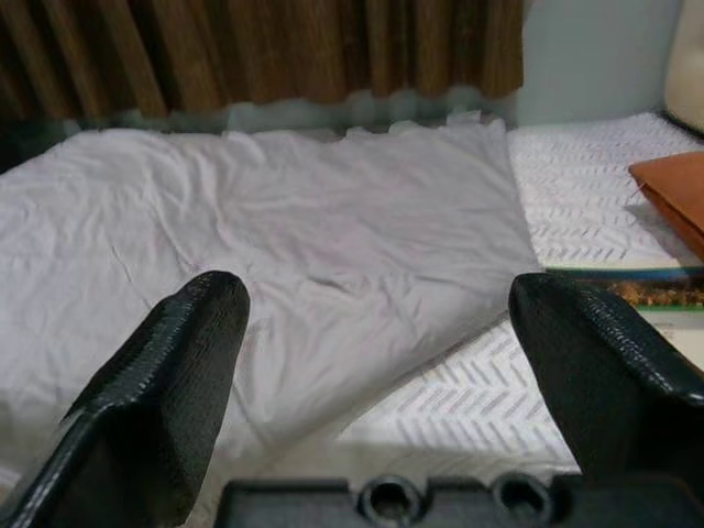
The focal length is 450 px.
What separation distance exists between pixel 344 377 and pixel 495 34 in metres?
0.88

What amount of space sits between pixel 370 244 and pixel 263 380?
0.31 m

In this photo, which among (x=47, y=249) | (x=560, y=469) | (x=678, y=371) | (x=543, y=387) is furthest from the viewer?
(x=47, y=249)

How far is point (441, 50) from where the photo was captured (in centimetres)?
102.0

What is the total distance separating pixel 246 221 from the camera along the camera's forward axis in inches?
32.58

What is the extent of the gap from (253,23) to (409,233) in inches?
29.52

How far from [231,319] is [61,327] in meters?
0.64

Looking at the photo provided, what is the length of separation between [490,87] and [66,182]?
3.418 ft

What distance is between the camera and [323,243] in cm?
72.0

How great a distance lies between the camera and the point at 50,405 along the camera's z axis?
1.658 feet

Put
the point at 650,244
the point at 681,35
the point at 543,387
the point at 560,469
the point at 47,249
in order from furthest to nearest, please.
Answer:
the point at 681,35 > the point at 47,249 > the point at 650,244 > the point at 560,469 > the point at 543,387

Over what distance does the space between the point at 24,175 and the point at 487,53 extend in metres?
1.19

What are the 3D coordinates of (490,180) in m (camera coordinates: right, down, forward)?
(0.263, -0.150, 0.841)

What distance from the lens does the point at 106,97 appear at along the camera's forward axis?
4.166 feet

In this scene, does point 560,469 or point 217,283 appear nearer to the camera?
point 217,283

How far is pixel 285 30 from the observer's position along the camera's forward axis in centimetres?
110.8

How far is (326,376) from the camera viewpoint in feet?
1.46

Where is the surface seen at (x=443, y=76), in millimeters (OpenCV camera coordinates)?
(221, -437, 1055)

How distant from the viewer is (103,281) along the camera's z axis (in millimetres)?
692

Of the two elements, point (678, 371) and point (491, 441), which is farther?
point (491, 441)

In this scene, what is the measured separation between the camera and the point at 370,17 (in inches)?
39.30

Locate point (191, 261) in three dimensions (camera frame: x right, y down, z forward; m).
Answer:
(-0.255, 0.002, 0.710)

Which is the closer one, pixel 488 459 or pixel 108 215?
pixel 488 459
